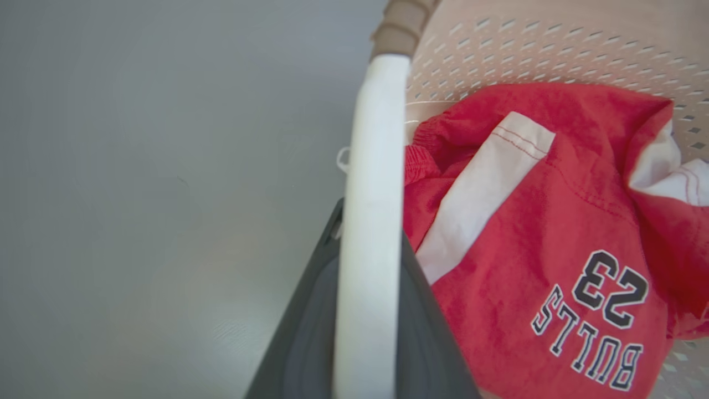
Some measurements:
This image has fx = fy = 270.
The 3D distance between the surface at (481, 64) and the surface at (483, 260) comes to 9.8 cm.
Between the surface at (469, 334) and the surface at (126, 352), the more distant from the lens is the surface at (126, 352).
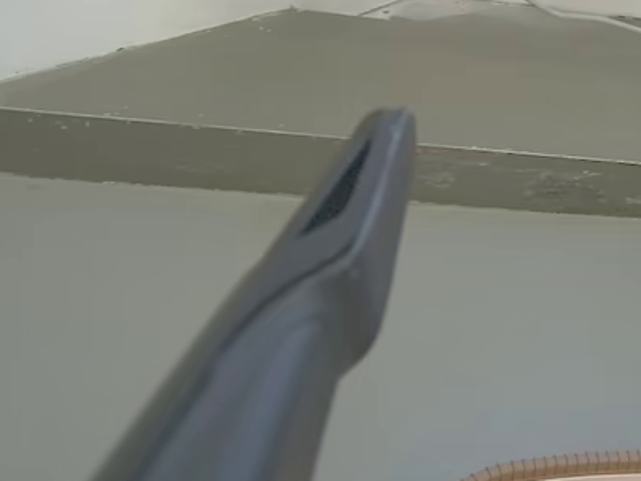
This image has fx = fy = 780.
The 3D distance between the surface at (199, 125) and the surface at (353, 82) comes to 15.9 cm.
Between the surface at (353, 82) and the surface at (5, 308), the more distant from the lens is the surface at (353, 82).
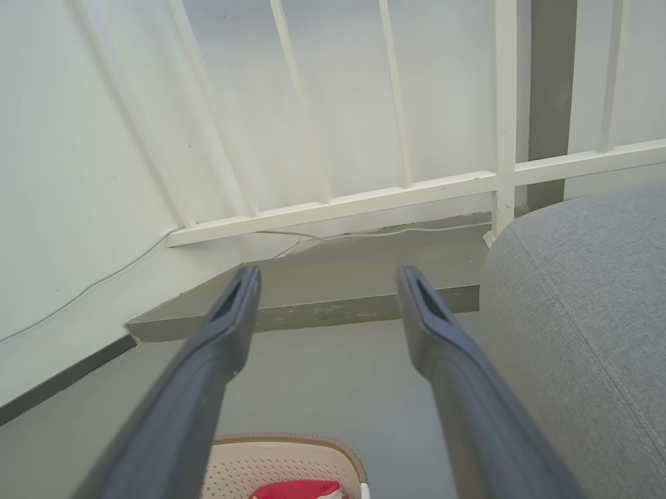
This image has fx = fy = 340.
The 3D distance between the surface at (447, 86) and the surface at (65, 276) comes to 102.8 cm.
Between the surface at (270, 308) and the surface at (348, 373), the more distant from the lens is the surface at (270, 308).
